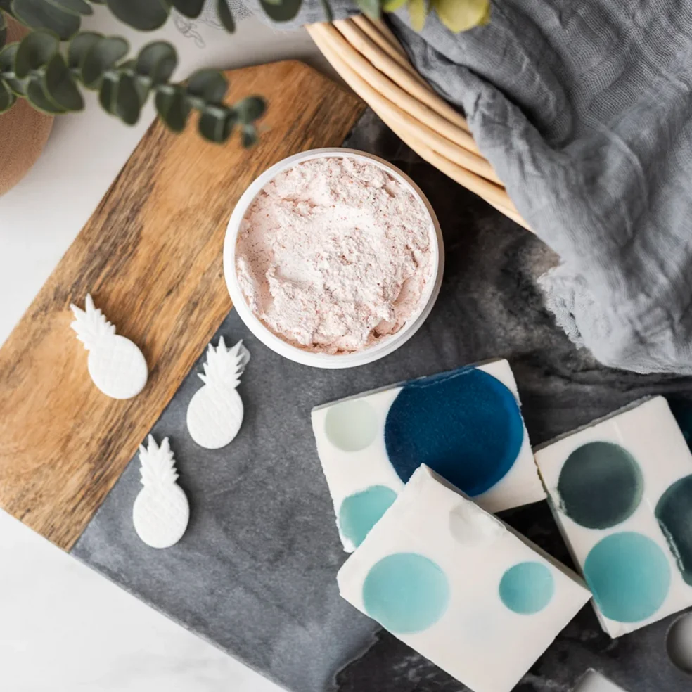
Seen from the camera, the pink powder in jar lies at a depth of 0.43 meters.
From the viewpoint of this photo, the point at [118, 259] is 0.46 meters away.
The segment joining the point at [295, 114] and the white pineapple soap @ [159, 498] has a length of 0.17 meters.
In the real scene, the white plastic tub @ [304, 353] and the white soap bar @ [428, 436] are separated by 0.07 meters, point to point.
The scene depth at the white soap bar @ [428, 436] is 0.46 meters.
Looking through the camera, the pineapple-shaped bath melt @ [218, 397] is about 0.46 meters away.
The white pineapple soap @ [159, 498] is at a depth of 0.46 meters.
